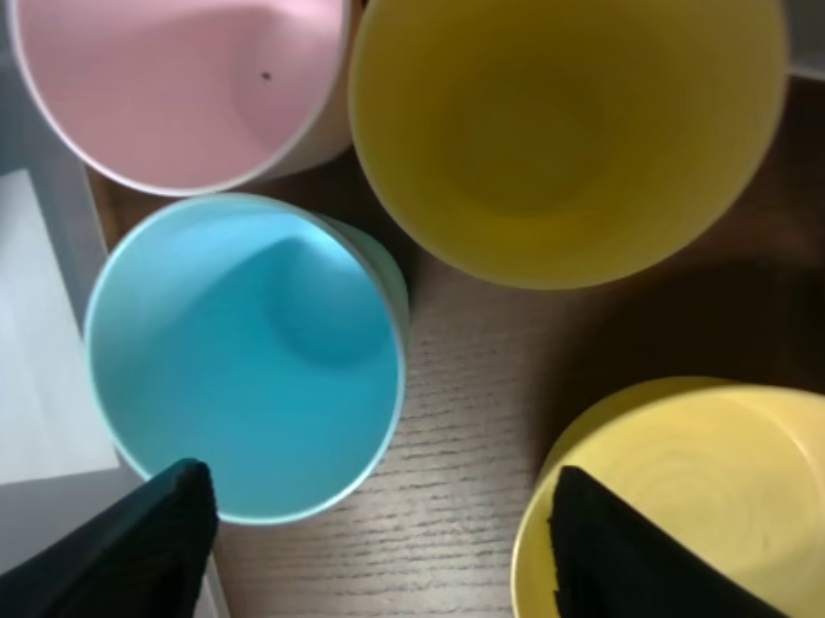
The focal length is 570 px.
Forward gap along the tool axis between gripper tips and the light blue cup near 247,311? A rough figure will do. 104 millimeters
fingertips to the yellow cup near 563,113 under 300 millimeters? Reply YES or NO. YES
After a 40 millimeters push forward along its pointing axis, is the end effector still shy of the yellow bowl near 784,481? Reply YES or NO. YES
how far left or right do the fingers have to go to be in line with the light blue cup near 247,311
A rough figure will do. 45 millimeters left
How far should you strafe to line up with the yellow bowl near 784,481? A rough figure will do. 136 millimeters right
